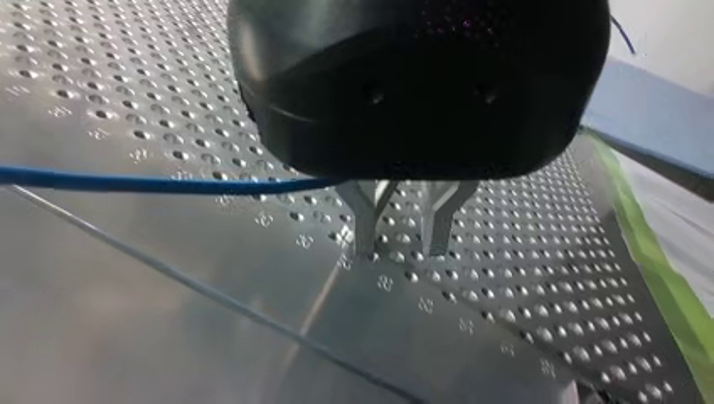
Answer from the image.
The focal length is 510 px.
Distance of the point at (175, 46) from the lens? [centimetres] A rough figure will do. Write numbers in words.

Thirty-four centimetres

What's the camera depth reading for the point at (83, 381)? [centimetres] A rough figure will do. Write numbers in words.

Thirteen centimetres

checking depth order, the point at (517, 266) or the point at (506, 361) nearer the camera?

The point at (506, 361)

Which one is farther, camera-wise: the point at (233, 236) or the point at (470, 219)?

The point at (470, 219)

